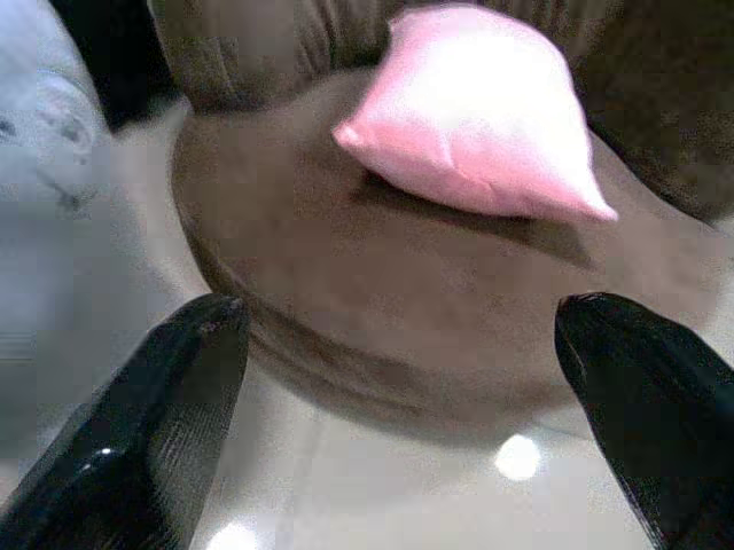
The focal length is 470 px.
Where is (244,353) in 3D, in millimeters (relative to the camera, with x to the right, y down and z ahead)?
(-26, 18, 102)

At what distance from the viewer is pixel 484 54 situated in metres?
0.52

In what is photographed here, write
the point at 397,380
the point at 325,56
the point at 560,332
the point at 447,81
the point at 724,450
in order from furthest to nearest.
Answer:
the point at 325,56
the point at 397,380
the point at 447,81
the point at 560,332
the point at 724,450

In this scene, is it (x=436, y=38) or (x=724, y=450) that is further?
(x=436, y=38)

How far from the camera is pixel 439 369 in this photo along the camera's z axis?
0.52m

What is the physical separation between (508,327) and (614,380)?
45.3cm

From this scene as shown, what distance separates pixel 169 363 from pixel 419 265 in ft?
1.54

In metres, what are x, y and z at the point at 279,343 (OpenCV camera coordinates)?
(-0.108, 0.095, 0.598)

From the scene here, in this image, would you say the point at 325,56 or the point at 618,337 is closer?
the point at 618,337

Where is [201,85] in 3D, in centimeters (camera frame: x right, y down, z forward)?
(-21.2, -24.0, 61.1)

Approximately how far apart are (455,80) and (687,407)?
18.34 inches

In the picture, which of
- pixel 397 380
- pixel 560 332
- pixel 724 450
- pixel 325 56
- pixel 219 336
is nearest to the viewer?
pixel 724 450

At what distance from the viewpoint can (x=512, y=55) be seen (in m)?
0.54

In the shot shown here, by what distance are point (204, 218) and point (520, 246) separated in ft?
1.25

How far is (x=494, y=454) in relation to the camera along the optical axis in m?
0.82

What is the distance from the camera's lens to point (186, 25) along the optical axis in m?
0.56

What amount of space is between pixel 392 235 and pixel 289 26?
343 millimetres

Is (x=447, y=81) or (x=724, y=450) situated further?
(x=447, y=81)

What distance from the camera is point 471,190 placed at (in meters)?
0.49

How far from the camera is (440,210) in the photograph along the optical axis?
1.831ft

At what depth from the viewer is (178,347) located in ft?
0.24

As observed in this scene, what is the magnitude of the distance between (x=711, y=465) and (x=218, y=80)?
25.74 inches

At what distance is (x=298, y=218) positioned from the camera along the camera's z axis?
0.55 m
